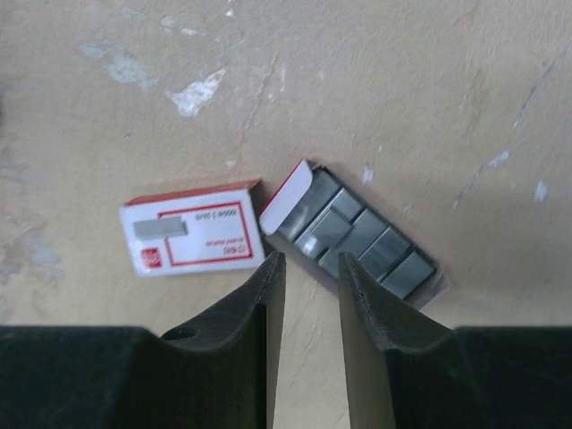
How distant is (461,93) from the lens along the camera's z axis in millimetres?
150

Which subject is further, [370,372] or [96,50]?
[96,50]

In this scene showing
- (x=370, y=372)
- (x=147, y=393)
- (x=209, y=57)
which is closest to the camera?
(x=147, y=393)

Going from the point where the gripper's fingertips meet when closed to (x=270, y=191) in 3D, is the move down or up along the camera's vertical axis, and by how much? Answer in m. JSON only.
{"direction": "up", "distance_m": 0.028}

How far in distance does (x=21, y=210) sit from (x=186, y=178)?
0.106 m

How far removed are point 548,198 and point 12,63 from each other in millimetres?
259

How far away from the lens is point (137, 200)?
19.4cm

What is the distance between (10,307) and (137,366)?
0.272 metres

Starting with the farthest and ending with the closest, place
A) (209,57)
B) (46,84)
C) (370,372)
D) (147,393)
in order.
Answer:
1. (46,84)
2. (209,57)
3. (370,372)
4. (147,393)

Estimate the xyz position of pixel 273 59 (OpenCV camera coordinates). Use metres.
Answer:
(-0.005, -0.066, 0.168)

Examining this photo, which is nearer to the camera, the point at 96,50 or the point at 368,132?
the point at 368,132

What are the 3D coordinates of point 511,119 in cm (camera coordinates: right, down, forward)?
(9.0, -3.8, 14.7)

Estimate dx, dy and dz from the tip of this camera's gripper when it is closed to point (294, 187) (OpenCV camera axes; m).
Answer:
(-0.006, -0.029, 0.014)

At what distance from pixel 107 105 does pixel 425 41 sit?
0.149 m

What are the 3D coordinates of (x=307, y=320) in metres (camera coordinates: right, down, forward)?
(0.011, 0.054, 0.197)

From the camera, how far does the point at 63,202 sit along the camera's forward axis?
0.219 meters

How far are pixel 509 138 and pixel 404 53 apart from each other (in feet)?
0.179

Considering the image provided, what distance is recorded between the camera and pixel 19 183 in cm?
22.3

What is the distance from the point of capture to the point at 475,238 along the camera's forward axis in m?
0.163

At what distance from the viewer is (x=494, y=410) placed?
0.094ft

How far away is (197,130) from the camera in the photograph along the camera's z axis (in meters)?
0.186

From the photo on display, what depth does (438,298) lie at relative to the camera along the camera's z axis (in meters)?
0.174

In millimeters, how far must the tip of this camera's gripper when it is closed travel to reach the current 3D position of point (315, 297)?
49

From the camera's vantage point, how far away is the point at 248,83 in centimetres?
17.3

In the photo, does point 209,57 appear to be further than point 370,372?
Yes

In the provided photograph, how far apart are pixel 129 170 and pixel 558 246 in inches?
7.97

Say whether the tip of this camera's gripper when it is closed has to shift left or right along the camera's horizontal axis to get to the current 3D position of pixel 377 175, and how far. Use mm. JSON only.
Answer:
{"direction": "right", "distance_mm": 30}
